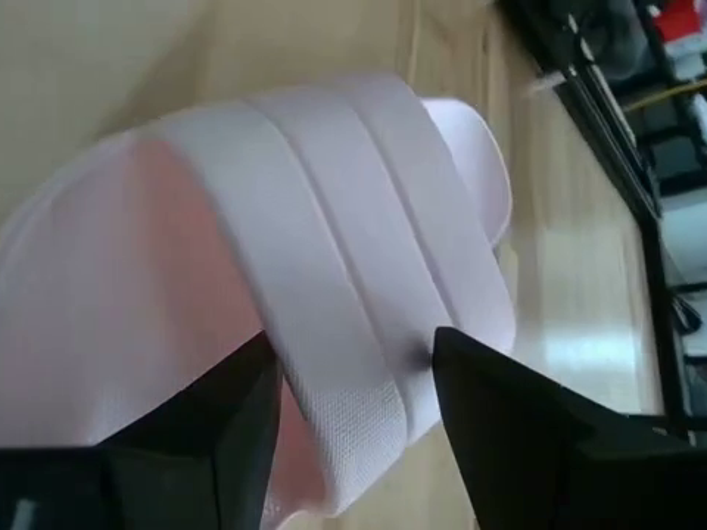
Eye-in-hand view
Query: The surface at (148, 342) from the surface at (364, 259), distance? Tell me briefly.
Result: 2 inches
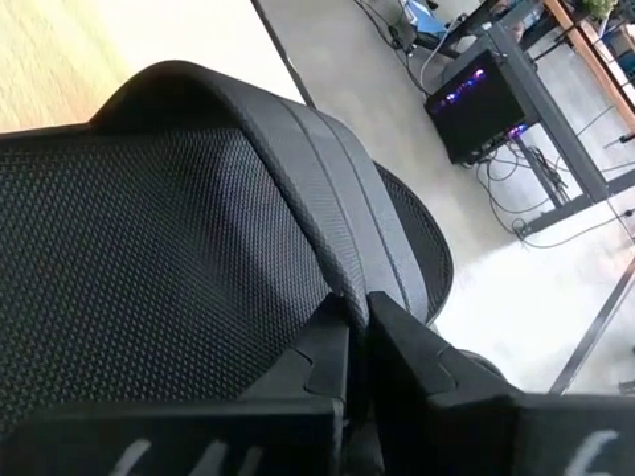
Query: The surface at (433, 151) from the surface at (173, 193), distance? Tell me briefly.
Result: 103 inches
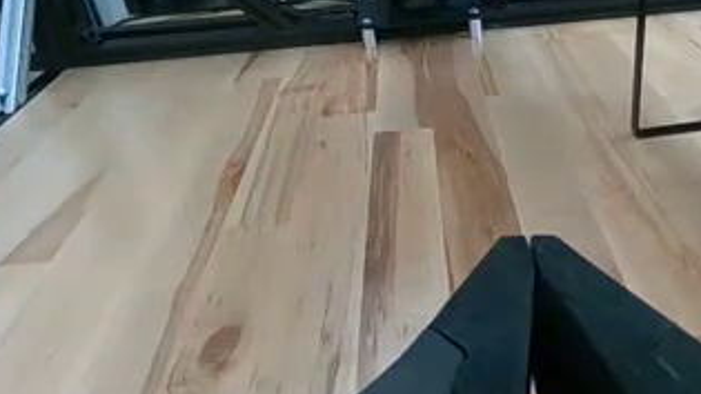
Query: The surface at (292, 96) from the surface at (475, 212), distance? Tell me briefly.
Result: 10 inches
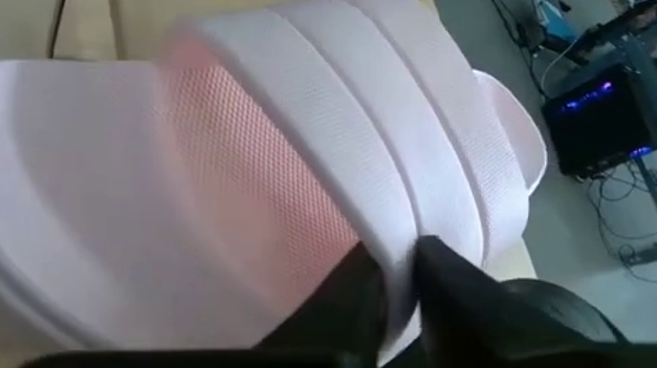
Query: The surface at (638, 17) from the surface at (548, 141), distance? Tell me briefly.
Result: 37 inches
